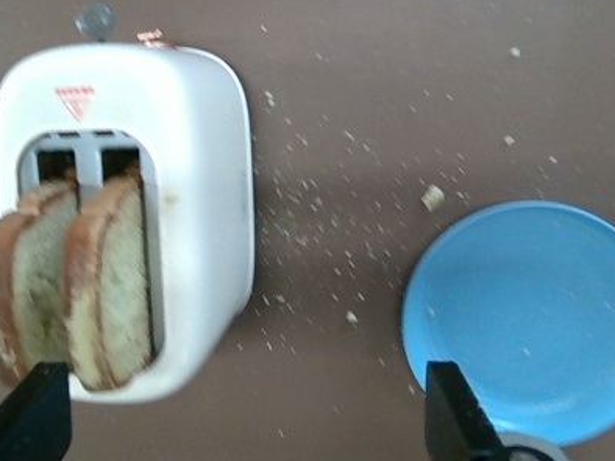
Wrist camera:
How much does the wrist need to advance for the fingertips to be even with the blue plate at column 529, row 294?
0.313 m.
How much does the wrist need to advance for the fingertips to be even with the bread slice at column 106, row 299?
0.143 m.
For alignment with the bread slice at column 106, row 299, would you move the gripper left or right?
Left.
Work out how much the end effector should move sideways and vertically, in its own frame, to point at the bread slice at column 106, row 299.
0.083 m to the left, then 0.029 m down.
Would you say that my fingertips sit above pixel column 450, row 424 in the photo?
Yes.
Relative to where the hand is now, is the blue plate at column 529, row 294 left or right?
Right.
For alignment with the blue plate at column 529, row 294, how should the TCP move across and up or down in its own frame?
0.204 m to the right, then 0.085 m down.
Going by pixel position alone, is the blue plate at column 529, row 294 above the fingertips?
Yes.
